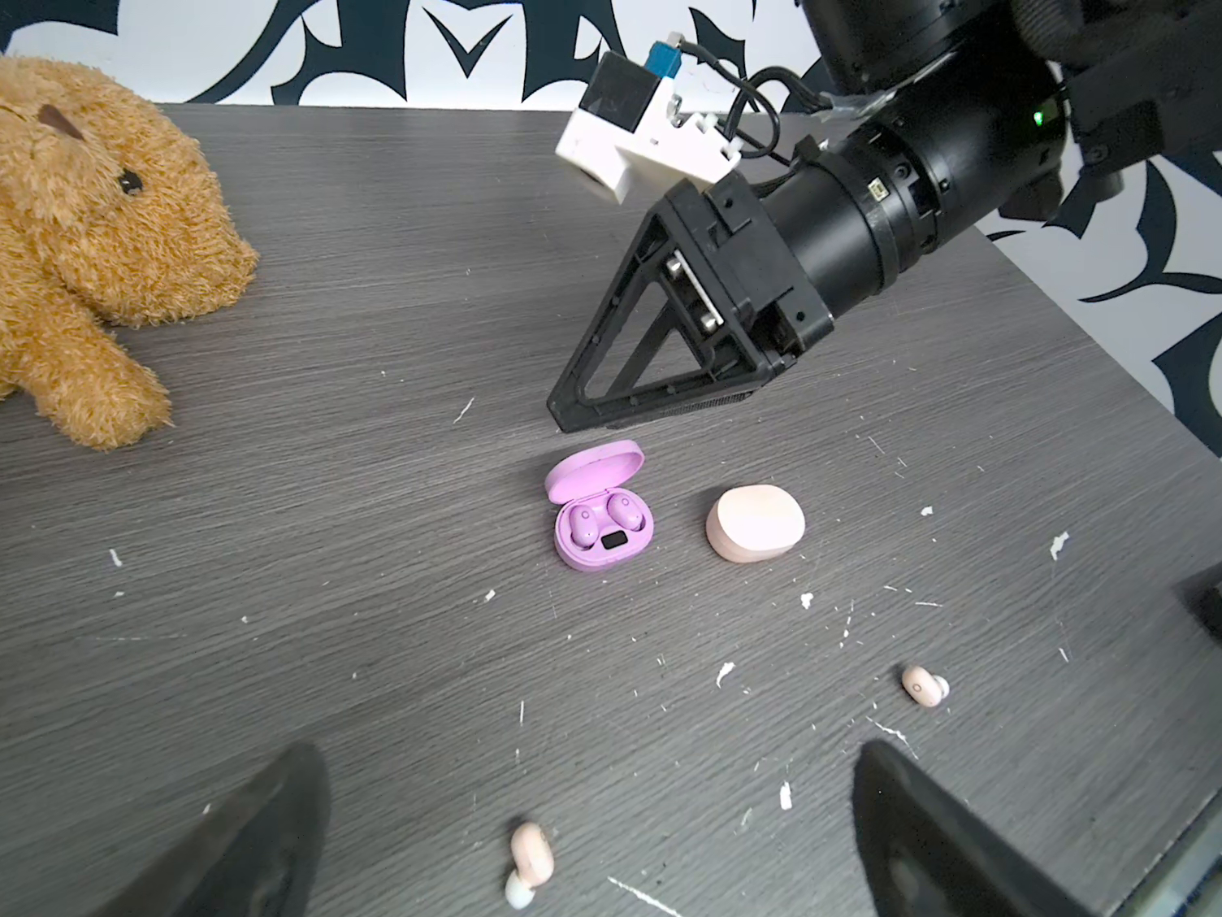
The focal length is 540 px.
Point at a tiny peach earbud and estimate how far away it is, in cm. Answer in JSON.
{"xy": [924, 685], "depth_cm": 31.2}
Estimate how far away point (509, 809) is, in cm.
24.6
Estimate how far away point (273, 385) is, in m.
0.331
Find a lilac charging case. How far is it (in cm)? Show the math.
Location: (582, 482)
Opposite edges: (557, 514), (641, 500)
Apparent size = √((641 − 557)² + (514 − 500)²) = 85 px
Real size ≈ 5.0 cm
Distance from the camera = focal length × real size ÷ apparent size = 540 × 5.0 ÷ 85 = 31.8 cm
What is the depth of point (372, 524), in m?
0.300
